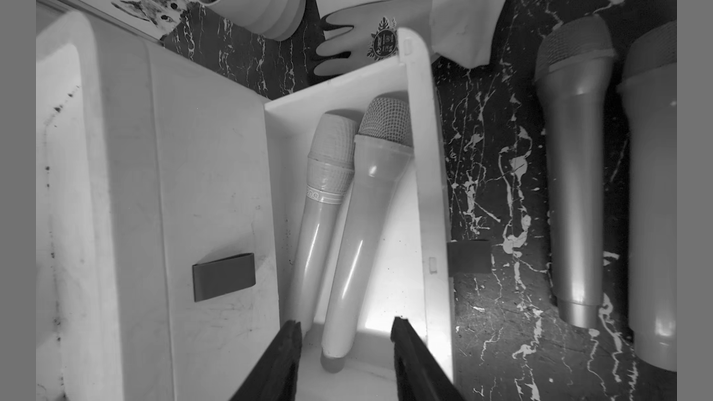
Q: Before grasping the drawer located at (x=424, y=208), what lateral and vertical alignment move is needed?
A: 4.5 cm to the right; 2.5 cm up
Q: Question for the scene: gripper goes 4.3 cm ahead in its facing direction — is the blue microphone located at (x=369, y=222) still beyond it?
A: yes
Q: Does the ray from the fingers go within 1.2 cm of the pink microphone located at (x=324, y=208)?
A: no
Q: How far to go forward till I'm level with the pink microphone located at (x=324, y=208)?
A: 12.0 cm
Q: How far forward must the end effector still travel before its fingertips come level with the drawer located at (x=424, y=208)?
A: 5.8 cm
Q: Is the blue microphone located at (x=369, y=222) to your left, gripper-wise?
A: no
